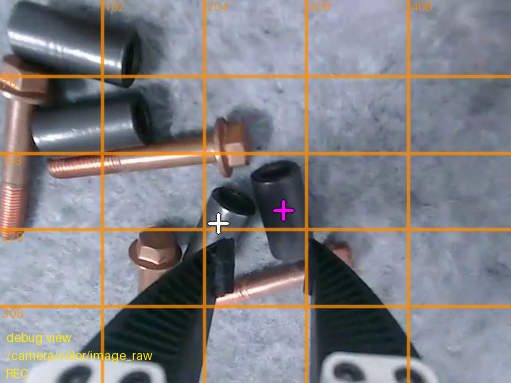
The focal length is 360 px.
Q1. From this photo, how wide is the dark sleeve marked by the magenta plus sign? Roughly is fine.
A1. Maybe 2 centimeters.

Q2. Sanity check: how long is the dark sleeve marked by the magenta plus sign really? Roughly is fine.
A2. About 4 centimeters, I think.

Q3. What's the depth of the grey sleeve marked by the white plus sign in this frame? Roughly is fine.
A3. Somewhere near 14 centimeters.

